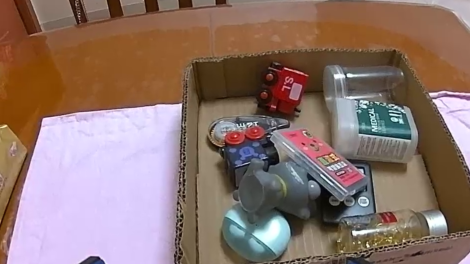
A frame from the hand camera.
Trading the positions of the grey figurine and the white medical bottle seen at (375, 132), which of them, the grey figurine or the white medical bottle seen at (375, 132), moves to the left?
=> The white medical bottle
To carry the red toy train over to the white medical bottle seen at (375, 132), should the arm head toward the right side of the frame?
=> Yes
To push the capsule bottle seen at (392, 229) off the farther of the photo's left and right edges, which side of it do I poke, right or left?
=> Right
